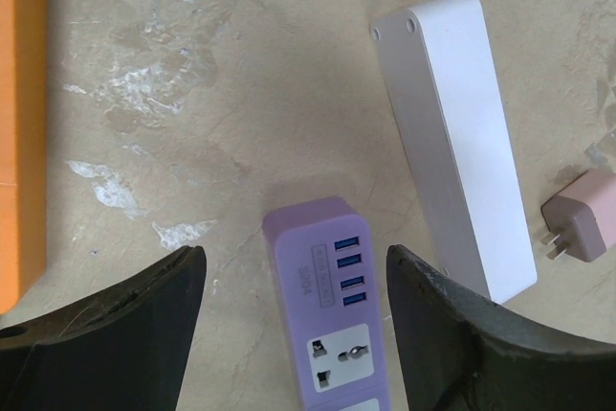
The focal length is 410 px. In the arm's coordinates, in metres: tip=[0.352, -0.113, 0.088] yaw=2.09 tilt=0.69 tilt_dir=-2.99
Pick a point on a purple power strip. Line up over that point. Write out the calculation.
Purple power strip: pixel (317, 231)
Where the gripper would land: (261, 206)
Offset right in the image ≈ 0.021 m
Offset up in the image ≈ -0.006 m
Image right, in the arm's axes = (cos(yaw), sin(yaw)) = (cos(2.09), sin(2.09)) = (-0.496, 0.868)
Image up, in the arm's axes = (-sin(yaw), cos(yaw)) = (-0.868, -0.496)
Move = offset right * image right + offset up * image up = 0.021 * (-0.496, 0.868) + (-0.006) * (-0.868, -0.496) = (-0.005, 0.021) m
Target = tip + move = (0.352, -0.113) + (-0.005, 0.021) = (0.347, -0.092) m
Length of the move = sqrt((-0.005)^2 + 0.021^2) = 0.022 m
Lined up to begin with (within 0.02 m)? 0.022 >= 0.02, so no
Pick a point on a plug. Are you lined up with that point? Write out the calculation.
Plug: pixel (589, 212)
Where the gripper would land: (261, 206)
Offset right in the image ≈ 0.191 m
Offset up in the image ≈ -0.010 m
Image right, in the arm's axes = (cos(yaw), sin(yaw)) = (cos(2.09), sin(2.09)) = (-0.496, 0.868)
Image up, in the arm's axes = (-sin(yaw), cos(yaw)) = (-0.868, -0.496)
Move = offset right * image right + offset up * image up = 0.191 * (-0.496, 0.868) + (-0.010) * (-0.868, -0.496) = (-0.086, 0.171) m
Target = tip + move = (0.352, -0.113) + (-0.086, 0.171) = (0.266, 0.058) m
Length of the move = sqrt((-0.086)^2 + 0.171^2) = 0.191 m
Lined up (within 0.02 m)? 0.191 >= 0.02, so no
